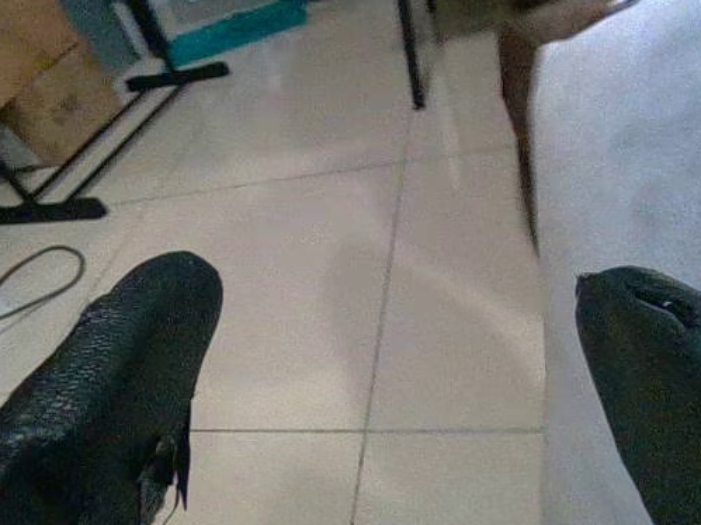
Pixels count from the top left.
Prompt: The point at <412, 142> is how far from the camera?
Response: Roughly 110.4 cm.

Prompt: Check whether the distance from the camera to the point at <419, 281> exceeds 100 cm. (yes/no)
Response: No.

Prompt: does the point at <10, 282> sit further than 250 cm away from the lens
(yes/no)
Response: No.

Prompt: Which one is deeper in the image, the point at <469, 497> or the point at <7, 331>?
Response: Probably the point at <7, 331>.

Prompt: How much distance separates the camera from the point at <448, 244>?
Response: I'd say 87.4 cm.

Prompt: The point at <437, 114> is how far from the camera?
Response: Approximately 115.4 cm.

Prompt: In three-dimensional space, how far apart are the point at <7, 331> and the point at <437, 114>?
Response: My estimate is 90.1 cm.

